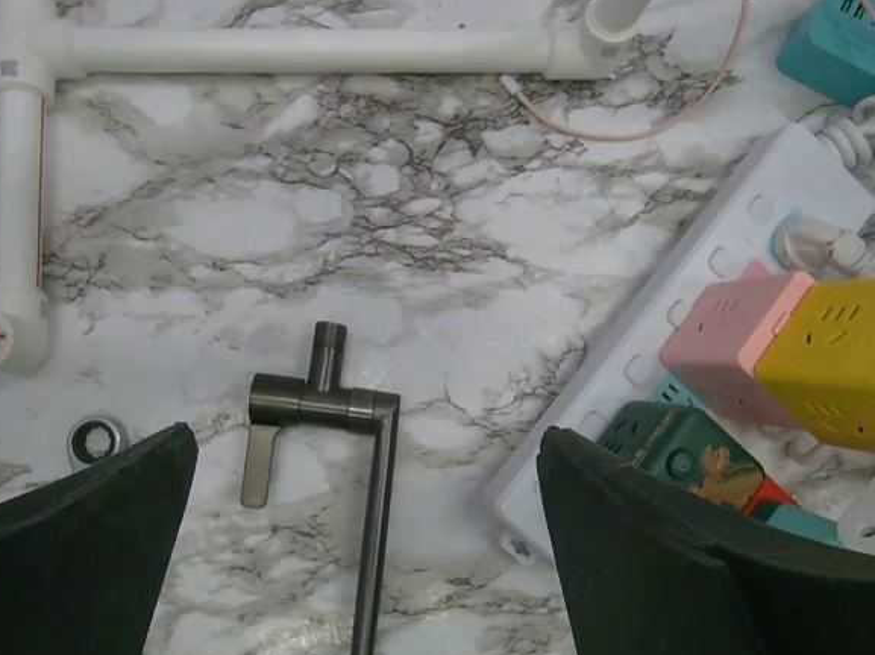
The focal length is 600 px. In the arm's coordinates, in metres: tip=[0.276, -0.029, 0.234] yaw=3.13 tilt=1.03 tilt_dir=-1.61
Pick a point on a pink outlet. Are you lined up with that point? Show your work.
Pink outlet: at (721, 340)
Where the gripper would land if it went straight down: (370, 453)
Offset right in the image ≈ 0.177 m
Offset up in the image ≈ 0.055 m
Image right, in the arm's axes = (cos(yaw), sin(yaw)) = (cos(3.13), sin(3.13)) = (-1.000, 0.012)
Image up, in the arm's axes = (-sin(yaw), cos(yaw)) = (-0.012, -1.000)
Move = offset right × image right + offset up × image up = 0.177 × (-1.000, 0.012) + 0.055 × (-0.012, -1.000) = (-0.178, -0.053) m
Target = tip + move = (0.276, -0.029) + (-0.178, -0.053) = (0.098, -0.082) m
Distance to move = √((-0.178)² + (-0.053)²) = 0.186 m
Lined up (within 0.02 m)? 0.186 ≥ 0.02, so no
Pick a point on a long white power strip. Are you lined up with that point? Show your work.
Long white power strip: at (789, 176)
Where the gripper would land if it went straight down: (370, 453)
Offset right in the image ≈ 0.252 m
Offset up in the image ≈ 0.163 m
Image right, in the arm's axes = (cos(yaw), sin(yaw)) = (cos(3.13), sin(3.13)) = (-1.000, 0.012)
Image up, in the arm's axes = (-sin(yaw), cos(yaw)) = (-0.012, -1.000)
Move = offset right × image right + offset up × image up = 0.252 × (-1.000, 0.012) + 0.163 × (-0.012, -1.000) = (-0.254, -0.160) m
Target = tip + move = (0.276, -0.029) + (-0.254, -0.160) = (0.022, -0.189) m
Distance to move = √((-0.254)² + (-0.160)²) = 0.300 m
Lined up (within 0.02 m)? 0.300 ≥ 0.02, so no
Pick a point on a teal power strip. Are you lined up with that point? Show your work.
Teal power strip: at (830, 47)
Where the gripper would land if it went straight down: (370, 453)
Offset right in the image ≈ 0.292 m
Offset up in the image ≈ 0.253 m
Image right, in the arm's axes = (cos(yaw), sin(yaw)) = (cos(3.13), sin(3.13)) = (-1.000, 0.012)
Image up, in the arm's axes = (-sin(yaw), cos(yaw)) = (-0.012, -1.000)
Move = offset right × image right + offset up × image up = 0.292 × (-1.000, 0.012) + 0.253 × (-0.012, -1.000) = (-0.295, -0.249) m
Target = tip + move = (0.276, -0.029) + (-0.295, -0.249) = (-0.019, -0.278) m
Distance to move = √((-0.295)² + (-0.249)²) = 0.386 m
Lined up (within 0.02 m)? 0.386 ≥ 0.02, so no
